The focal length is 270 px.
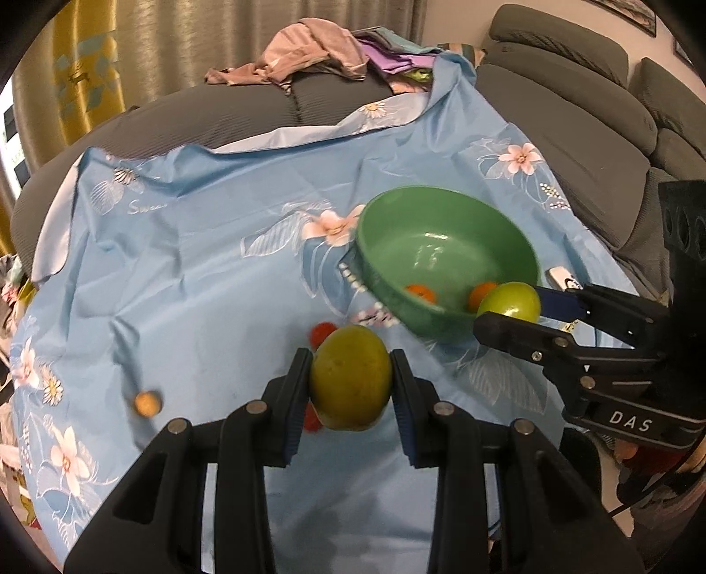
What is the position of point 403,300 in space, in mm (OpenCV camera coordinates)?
(43, 10, 235)

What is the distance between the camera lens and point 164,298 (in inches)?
10.41

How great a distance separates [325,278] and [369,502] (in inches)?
8.96

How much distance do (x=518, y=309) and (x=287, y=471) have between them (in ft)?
0.689

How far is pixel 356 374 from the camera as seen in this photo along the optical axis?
95mm

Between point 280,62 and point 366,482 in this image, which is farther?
point 280,62

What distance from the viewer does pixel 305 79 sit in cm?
49.4

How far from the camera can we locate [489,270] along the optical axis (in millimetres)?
334

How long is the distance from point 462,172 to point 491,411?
0.532m

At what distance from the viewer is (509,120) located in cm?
56.6

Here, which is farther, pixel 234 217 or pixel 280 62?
pixel 280 62

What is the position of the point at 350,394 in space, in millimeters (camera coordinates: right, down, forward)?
(-1, 37, 92)

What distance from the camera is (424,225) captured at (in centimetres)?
35.8

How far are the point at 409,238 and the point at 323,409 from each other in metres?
0.296

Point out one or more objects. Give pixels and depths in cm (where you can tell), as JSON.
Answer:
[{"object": "red tomato", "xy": [320, 333]}, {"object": "small tan fruit", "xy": [148, 402], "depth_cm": 18.7}, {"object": "grey sofa", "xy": [573, 110]}, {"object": "yellow-green fruit", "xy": [351, 383], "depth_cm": 9.3}, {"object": "blue flowered cloth", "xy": [198, 273], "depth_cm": 28.4}]

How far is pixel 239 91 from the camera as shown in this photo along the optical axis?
1.430 feet

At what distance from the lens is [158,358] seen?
23.7 centimetres

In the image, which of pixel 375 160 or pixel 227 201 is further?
pixel 375 160
